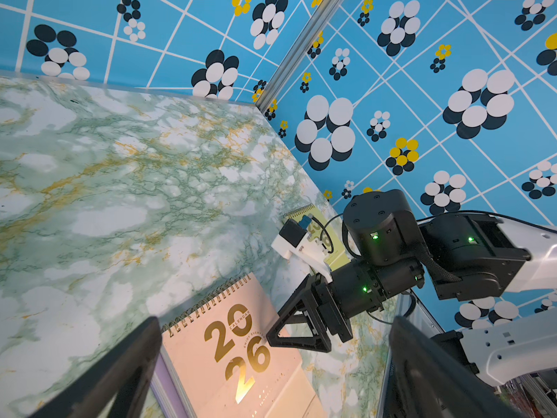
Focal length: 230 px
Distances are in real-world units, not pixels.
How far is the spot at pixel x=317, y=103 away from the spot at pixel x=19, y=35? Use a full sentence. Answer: The 3D distance between the spot at pixel x=317, y=103 and the spot at pixel x=19, y=35 comes to 27.2 in.
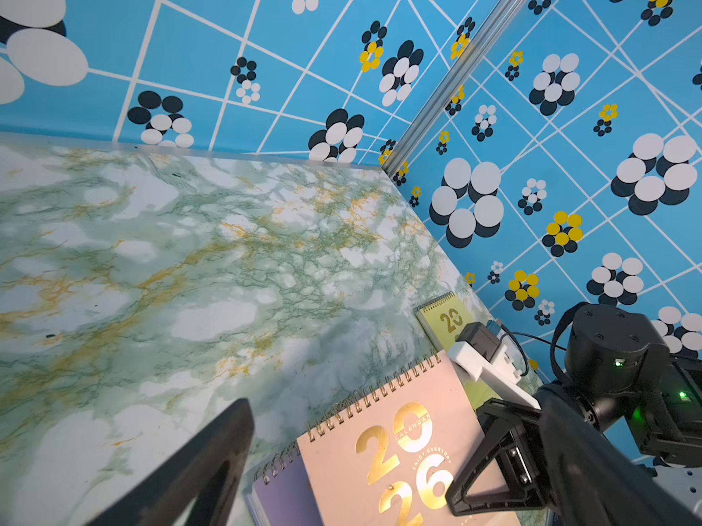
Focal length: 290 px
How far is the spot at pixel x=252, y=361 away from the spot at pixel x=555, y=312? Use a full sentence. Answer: The 3D distance between the spot at pixel x=252, y=361 and the spot at pixel x=555, y=312 comes to 27.2 in.
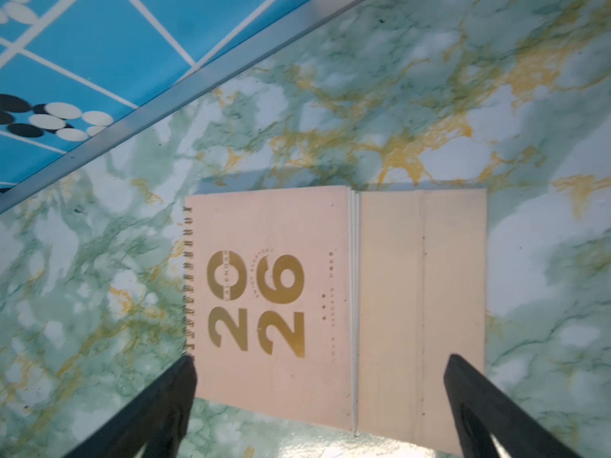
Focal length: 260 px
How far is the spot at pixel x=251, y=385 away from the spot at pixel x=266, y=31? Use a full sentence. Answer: The 3D distance between the spot at pixel x=251, y=385 and the spot at pixel x=266, y=31 comes to 9.9 in.
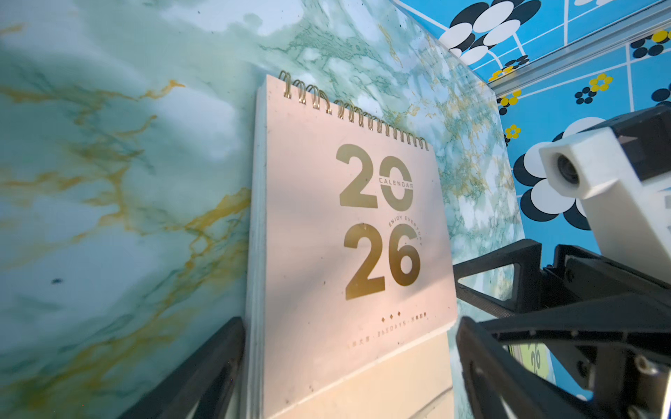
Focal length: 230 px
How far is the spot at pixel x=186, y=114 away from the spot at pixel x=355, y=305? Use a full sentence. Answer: The 3D distance between the spot at pixel x=186, y=114 and the spot at pixel x=355, y=305 comes to 4.6 in.
